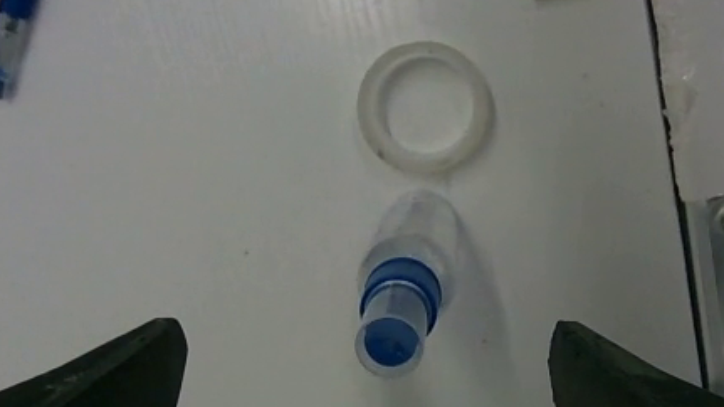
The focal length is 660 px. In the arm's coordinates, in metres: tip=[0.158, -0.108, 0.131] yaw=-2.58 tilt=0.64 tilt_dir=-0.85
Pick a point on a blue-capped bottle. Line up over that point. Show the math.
Blue-capped bottle: pixel (409, 266)
Where the gripper would land: (369, 321)
Gap right in the picture ≈ 0.007 m
Gap up in the picture ≈ 0.006 m
Picture right, in the arm's axes = (cos(yaw), sin(yaw)) = (cos(-2.58), sin(-2.58)) = (-0.846, -0.533)
Picture up, in the arm's axes = (-sin(yaw), cos(yaw)) = (0.533, -0.846)
Move = gap right × picture right + gap up × picture up = 0.007 × (-0.846, -0.533) + 0.006 × (0.533, -0.846) = (-0.003, -0.009) m
Target = tip + move = (0.158, -0.108) + (-0.003, -0.009) = (0.155, -0.117) m
Distance to move = √((-0.003)² + (-0.009)²) = 0.009 m
Lined up to begin with (within 0.02 m)? 0.009 < 0.02, so yes
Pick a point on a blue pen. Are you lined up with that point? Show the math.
Blue pen: pixel (5, 51)
Where the gripper would land: (369, 321)
Gap right in the picture ≈ -0.174 m
Gap up in the picture ≈ 0.072 m
Picture right, in the arm's axes = (cos(yaw), sin(yaw)) = (cos(-2.58), sin(-2.58)) = (-0.846, -0.533)
Picture up, in the arm's axes = (-sin(yaw), cos(yaw)) = (0.533, -0.846)
Move = gap right × picture right + gap up × picture up = -0.174 × (-0.846, -0.533) + 0.072 × (0.533, -0.846) = (0.186, 0.032) m
Target = tip + move = (0.158, -0.108) + (0.186, 0.032) = (0.344, -0.076) m
Distance to move = √(0.186² + 0.032²) = 0.189 m
Lined up (within 0.02 m)? 0.189 ≥ 0.02, so no
